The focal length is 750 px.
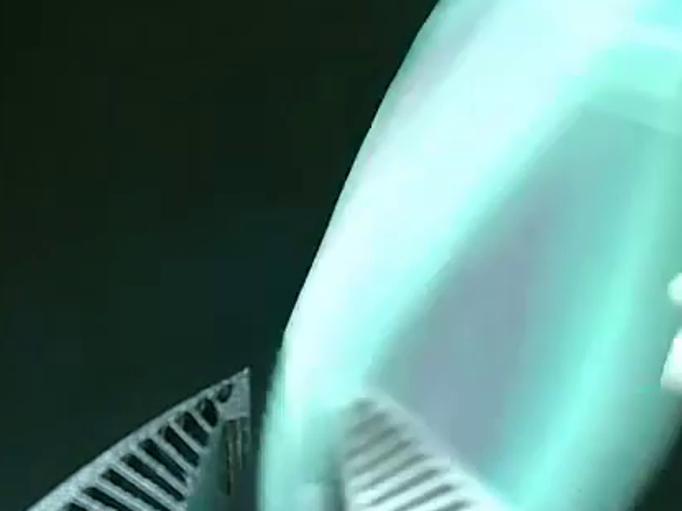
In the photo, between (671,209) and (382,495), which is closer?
(382,495)

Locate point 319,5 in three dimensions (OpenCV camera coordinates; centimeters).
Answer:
(-0.9, -10.0, 30.3)

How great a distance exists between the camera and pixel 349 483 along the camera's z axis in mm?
100

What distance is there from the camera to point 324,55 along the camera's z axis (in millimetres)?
299

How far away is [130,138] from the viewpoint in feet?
1.009

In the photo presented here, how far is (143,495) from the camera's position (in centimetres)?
9.7

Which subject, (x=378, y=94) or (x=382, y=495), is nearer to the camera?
(x=382, y=495)

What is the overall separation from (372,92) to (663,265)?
12.2 centimetres

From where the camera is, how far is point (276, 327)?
281 mm

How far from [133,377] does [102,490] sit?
19.7cm

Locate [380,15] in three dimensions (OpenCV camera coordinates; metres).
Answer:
(0.015, -0.094, 0.297)

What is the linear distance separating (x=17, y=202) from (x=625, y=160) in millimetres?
236

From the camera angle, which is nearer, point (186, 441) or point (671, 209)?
point (186, 441)

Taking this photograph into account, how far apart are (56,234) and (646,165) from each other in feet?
0.733

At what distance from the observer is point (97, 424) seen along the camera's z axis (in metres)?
0.286

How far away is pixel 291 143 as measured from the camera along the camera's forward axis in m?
0.294

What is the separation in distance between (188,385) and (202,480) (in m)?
0.179

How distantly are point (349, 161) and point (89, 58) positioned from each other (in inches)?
4.89

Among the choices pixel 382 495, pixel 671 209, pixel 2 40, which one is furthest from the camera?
pixel 2 40

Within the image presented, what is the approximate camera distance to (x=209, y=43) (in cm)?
30.9

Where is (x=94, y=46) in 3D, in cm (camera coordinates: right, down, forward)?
(-10.5, -8.9, 31.8)

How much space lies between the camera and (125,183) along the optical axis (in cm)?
30.4

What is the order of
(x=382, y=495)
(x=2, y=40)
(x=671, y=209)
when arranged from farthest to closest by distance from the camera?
(x=2, y=40) > (x=671, y=209) > (x=382, y=495)
